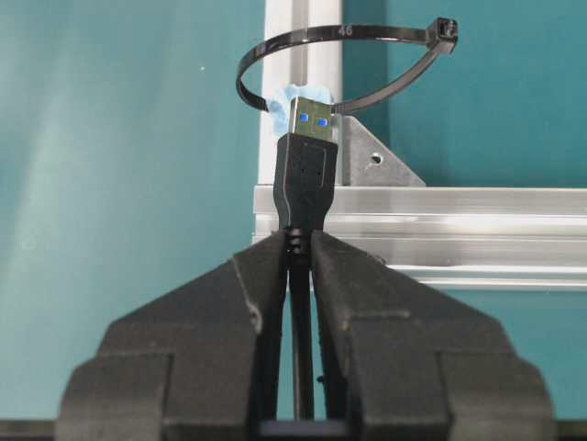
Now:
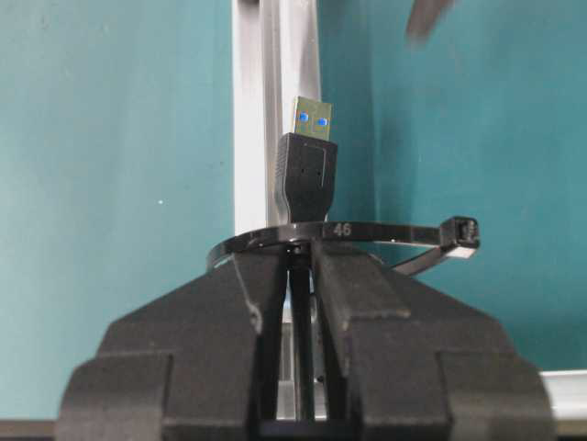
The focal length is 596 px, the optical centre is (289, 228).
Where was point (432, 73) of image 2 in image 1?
out of view
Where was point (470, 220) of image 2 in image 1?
[451, 21]
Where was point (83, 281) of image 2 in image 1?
[135, 131]
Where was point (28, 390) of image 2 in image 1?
[85, 213]
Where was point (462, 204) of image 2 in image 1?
[464, 79]
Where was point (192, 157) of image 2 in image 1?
[231, 37]
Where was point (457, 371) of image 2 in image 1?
on the gripper
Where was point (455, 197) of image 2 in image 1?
[458, 73]
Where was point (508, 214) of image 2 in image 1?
[505, 88]
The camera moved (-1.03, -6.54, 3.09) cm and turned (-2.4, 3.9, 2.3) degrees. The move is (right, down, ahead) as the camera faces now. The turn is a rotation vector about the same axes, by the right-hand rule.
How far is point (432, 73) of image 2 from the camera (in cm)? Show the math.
Same point in image 1: out of view, so can't triangulate
Depth ≈ 23.1 cm
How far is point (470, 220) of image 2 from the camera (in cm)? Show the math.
Same point in image 1: (451, 21)
Lens distortion: small
Without the rotation = (451, 21) rotated by (2.4, -3.9, -2.3) degrees = (401, -9)
Parallax in y = -9 − 220 = -229 px
Pixels from centre = -9 − 228 = -237 px
Depth = (focal length × move down − pixels from centre × move ahead) / parallax = (596 × (-6.54) − (-237) × 3.09) / (-229) = (-3897.84 − (-732.33)) / (-229) = -3165.51 / (-229) = 13.8 cm
